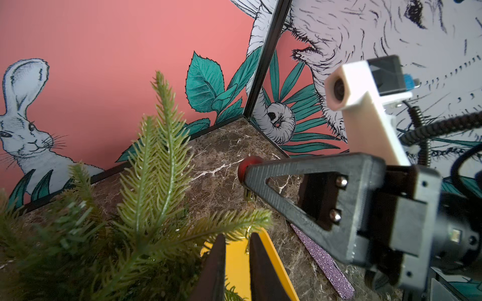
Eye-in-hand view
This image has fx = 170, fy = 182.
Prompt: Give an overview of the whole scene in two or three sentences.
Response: Green needle-like sprigs fill the lower left, and a dark mechanical arm with a red tip comes in from the right over a dark marbled surface. A yellow object and a purple speckled strip are also on view near the bottom. The wall behind is pink with drawings of a white rabbit, leaves and other animal-like figures.

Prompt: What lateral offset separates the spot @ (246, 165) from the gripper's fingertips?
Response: Right 0.007 metres

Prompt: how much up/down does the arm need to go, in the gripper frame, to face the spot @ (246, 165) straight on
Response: Up 0.019 metres

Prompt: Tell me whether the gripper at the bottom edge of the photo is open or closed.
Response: It is hard to tell, because only the dark tips at the bottom edge are visible.

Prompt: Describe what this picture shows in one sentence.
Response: A robot arm with a dark gripper and a white camera-like part reaches over a dark marbled surface, with green needle-like foliage in front and an illustrated wall behind.

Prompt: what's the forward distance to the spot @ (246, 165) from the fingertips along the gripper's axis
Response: ~0.044 metres

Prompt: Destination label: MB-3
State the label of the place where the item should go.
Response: The item should go to MB-3.

